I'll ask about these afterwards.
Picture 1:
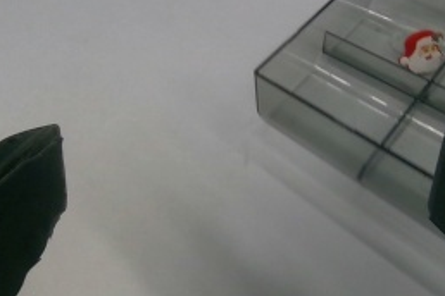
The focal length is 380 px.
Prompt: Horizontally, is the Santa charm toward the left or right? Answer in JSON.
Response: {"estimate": "right"}

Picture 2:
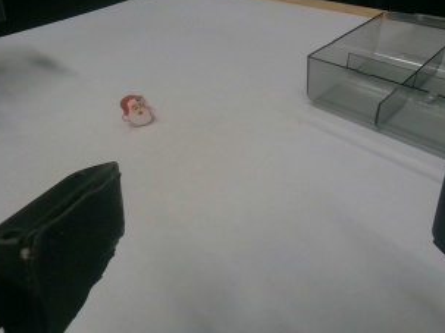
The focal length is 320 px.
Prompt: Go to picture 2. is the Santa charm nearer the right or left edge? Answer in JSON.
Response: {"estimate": "left"}

